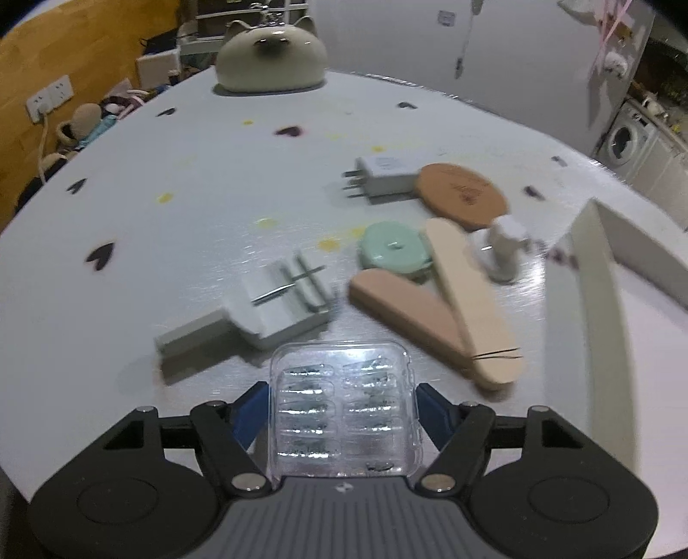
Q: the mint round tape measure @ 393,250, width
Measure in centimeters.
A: Looks like 5.1 cm.
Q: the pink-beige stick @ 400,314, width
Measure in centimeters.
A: Looks like 3.2 cm.
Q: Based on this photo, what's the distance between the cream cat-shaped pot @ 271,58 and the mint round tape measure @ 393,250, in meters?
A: I'd say 0.365 m.
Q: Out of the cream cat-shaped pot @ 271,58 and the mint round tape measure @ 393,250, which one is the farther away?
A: My answer is the cream cat-shaped pot.
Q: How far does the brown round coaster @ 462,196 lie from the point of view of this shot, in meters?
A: It's about 0.268 m away.
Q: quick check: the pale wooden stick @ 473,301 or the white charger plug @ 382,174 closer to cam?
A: The pale wooden stick sits closer.
